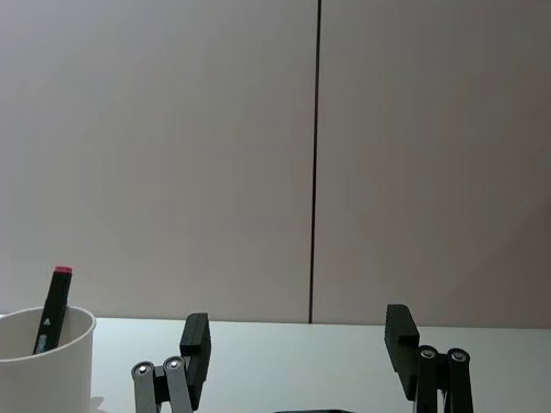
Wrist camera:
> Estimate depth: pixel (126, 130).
54.5 centimetres
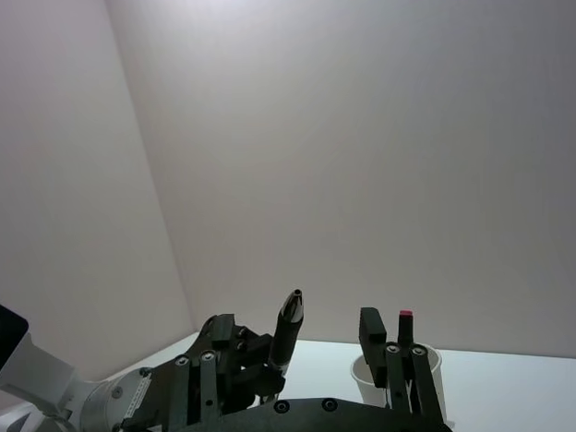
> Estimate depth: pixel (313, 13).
59.8 centimetres
